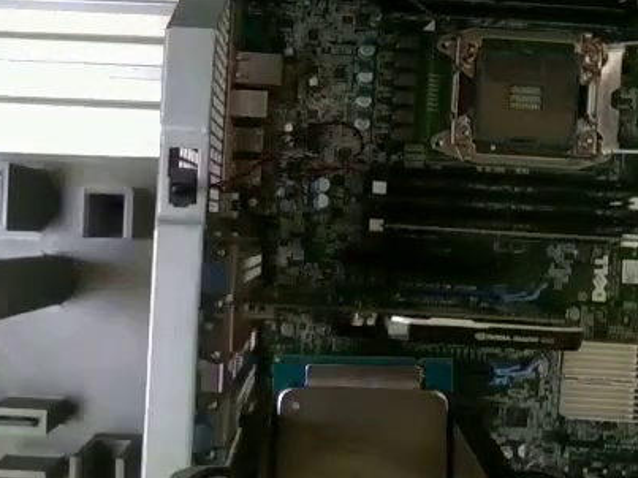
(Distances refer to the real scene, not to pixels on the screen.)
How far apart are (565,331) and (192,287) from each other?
17.8cm

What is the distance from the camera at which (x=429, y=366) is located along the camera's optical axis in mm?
164

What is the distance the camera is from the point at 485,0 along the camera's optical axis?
355mm

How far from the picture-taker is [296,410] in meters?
0.156

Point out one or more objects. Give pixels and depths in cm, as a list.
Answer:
- cpu [358, 469]: 15.6 cm

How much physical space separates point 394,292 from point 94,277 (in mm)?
181

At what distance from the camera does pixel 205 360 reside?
246 millimetres

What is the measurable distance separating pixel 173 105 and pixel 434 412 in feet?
0.421

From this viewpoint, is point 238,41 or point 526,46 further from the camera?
point 526,46

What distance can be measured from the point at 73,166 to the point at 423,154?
0.688ft

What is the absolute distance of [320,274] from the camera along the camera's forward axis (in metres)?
0.359

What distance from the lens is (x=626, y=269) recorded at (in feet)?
1.173

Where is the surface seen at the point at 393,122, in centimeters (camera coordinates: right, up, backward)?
(4.2, 6.6, -35.5)

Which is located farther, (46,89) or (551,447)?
(46,89)

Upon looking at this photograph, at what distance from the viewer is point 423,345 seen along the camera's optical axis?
0.357m

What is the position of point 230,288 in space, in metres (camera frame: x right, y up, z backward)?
(-0.036, -0.020, -0.251)

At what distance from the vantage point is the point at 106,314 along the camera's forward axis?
1.238 feet
